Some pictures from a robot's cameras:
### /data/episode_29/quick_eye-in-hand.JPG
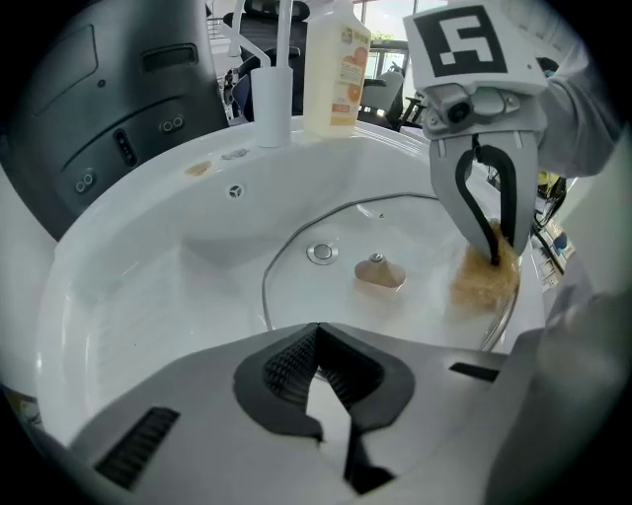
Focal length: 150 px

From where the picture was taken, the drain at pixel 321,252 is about 28.2 cm away.
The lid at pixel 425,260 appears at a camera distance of 25.4 cm.
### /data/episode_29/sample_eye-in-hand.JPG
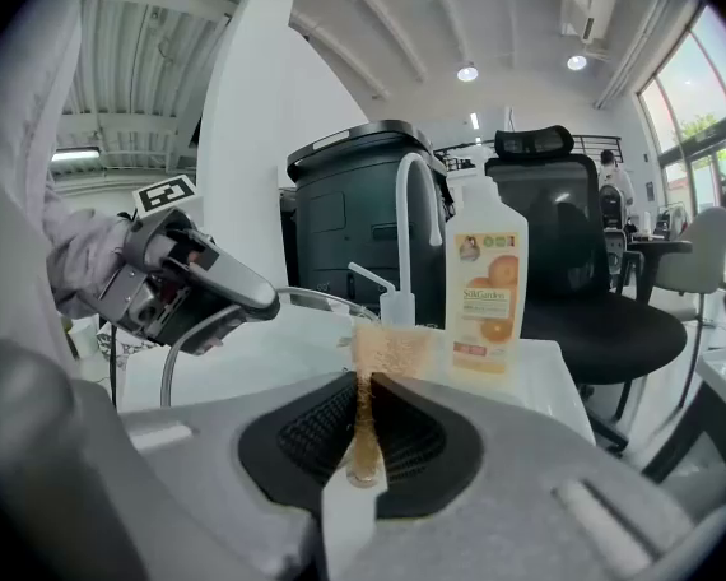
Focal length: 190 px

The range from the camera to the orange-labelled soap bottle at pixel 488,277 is 19.4 cm.
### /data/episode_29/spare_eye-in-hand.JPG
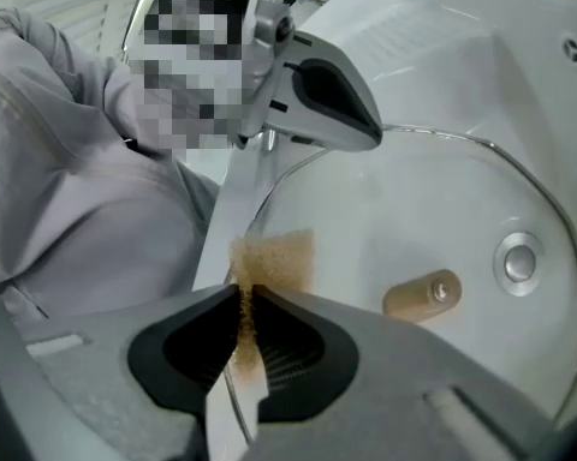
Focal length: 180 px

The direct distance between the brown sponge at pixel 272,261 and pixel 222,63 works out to 12.3 cm.
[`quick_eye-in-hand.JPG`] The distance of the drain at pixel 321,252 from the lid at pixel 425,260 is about 20.6 cm.
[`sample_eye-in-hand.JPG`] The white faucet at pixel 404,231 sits 26.3 cm from the camera.
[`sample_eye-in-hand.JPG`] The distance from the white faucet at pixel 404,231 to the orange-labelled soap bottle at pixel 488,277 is 12.9 cm.
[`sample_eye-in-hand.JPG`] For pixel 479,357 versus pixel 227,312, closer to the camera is pixel 227,312.
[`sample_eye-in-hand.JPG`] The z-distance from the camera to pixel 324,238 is 63.1 cm.
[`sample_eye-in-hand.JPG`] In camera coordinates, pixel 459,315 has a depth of 22.6 cm.
